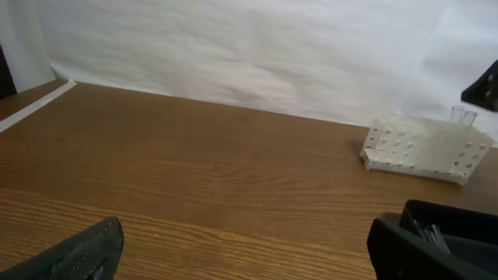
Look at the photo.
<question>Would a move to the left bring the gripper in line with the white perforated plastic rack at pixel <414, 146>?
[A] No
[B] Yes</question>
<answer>A</answer>
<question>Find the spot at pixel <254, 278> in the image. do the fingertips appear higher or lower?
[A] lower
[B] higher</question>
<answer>B</answer>
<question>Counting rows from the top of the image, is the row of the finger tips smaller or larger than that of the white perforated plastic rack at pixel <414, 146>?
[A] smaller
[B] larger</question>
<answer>B</answer>
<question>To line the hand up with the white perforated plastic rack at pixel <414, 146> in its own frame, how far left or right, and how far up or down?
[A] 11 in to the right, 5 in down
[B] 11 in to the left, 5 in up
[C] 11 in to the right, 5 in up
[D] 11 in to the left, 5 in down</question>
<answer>A</answer>
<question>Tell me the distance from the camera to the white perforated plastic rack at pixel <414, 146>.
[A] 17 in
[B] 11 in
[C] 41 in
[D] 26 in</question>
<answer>A</answer>
